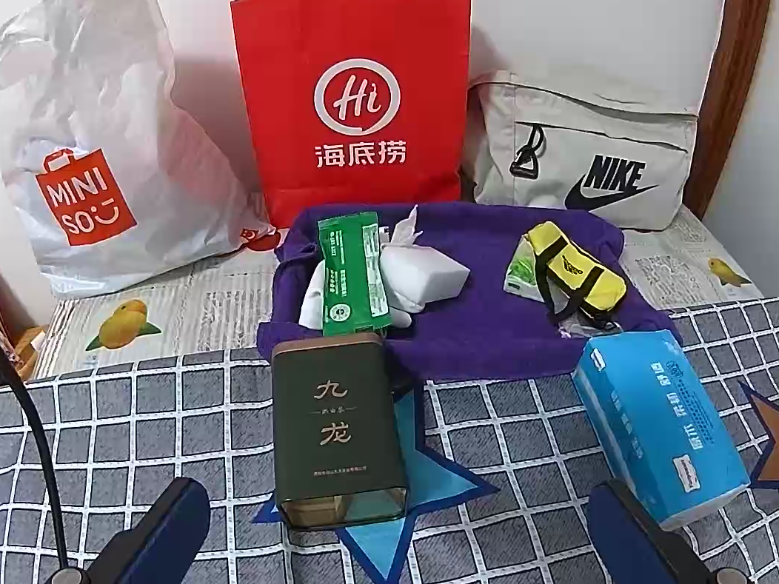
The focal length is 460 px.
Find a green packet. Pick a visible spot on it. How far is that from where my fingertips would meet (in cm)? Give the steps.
Where the fingertips would meet: pixel (397, 471), depth ≈ 13.1 cm
Green packet: pixel (354, 294), depth ≈ 37.0 cm
Ahead = object depth − fingertip depth = 37.0 − 13.1 = 23.9 cm
Right of the fingertips ≈ -3.6 cm
Down from the fingertips ≈ -8.2 cm
Straight-line distance = √(ahead² + right² + down²) = √(23.9² + (-3.6)² + (-8.2)²) = 25.5 cm
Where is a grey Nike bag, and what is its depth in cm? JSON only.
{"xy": [576, 141], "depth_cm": 45.3}
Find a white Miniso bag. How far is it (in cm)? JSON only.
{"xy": [119, 187], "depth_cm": 33.0}
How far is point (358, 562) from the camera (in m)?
0.277
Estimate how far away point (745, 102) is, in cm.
51.1
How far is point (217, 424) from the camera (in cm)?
33.3
